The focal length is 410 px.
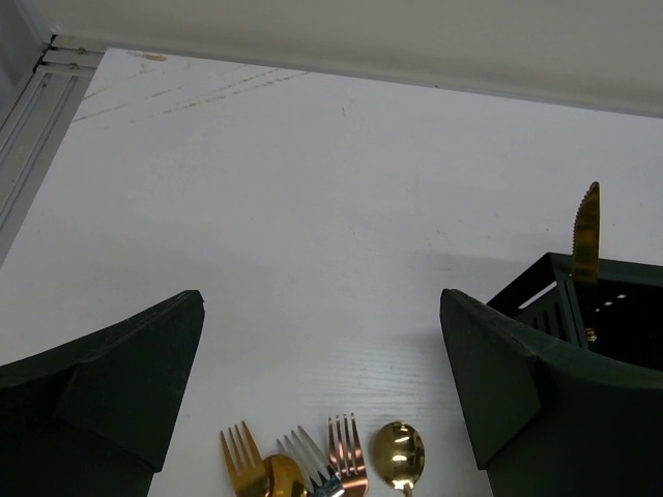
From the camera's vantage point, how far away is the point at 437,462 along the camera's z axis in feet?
1.013

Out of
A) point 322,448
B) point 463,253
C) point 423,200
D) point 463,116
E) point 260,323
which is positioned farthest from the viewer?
point 463,116

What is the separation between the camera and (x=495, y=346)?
99mm

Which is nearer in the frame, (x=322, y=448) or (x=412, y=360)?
(x=322, y=448)

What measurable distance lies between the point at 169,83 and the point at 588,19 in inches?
19.99

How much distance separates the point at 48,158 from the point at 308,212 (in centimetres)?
27.3

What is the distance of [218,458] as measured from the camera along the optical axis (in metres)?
0.290

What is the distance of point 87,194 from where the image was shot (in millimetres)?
385

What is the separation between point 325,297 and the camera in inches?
14.35

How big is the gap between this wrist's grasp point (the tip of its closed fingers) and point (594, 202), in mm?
174

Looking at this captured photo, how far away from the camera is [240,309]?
34.9 cm

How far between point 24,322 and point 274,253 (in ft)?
0.681

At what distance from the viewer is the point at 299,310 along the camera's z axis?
35.5 cm

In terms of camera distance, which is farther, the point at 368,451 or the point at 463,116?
the point at 463,116

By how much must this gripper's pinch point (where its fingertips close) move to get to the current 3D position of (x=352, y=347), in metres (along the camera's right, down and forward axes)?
(0.021, 0.063, 0.195)

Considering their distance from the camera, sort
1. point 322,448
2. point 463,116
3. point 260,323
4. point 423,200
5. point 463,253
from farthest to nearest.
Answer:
point 463,116 → point 423,200 → point 463,253 → point 260,323 → point 322,448

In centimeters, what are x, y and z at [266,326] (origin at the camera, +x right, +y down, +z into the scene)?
(-5.7, 6.1, 34.4)

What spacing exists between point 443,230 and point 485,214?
0.056 m

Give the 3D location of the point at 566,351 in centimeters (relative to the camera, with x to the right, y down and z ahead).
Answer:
(5.0, 2.1, 8.6)

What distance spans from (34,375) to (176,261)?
0.992 ft

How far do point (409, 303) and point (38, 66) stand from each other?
51.5 centimetres

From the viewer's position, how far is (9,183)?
39.5 cm

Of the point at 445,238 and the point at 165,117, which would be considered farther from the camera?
the point at 165,117

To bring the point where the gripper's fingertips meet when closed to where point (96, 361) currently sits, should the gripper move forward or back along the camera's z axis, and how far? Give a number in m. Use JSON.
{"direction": "back", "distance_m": 0.064}

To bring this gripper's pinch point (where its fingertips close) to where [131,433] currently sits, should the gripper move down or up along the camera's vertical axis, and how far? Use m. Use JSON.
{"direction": "down", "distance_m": 0.028}

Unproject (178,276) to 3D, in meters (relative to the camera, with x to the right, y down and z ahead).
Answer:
(-0.137, 0.020, 0.356)

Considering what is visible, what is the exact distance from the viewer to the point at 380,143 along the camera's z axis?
0.469 metres
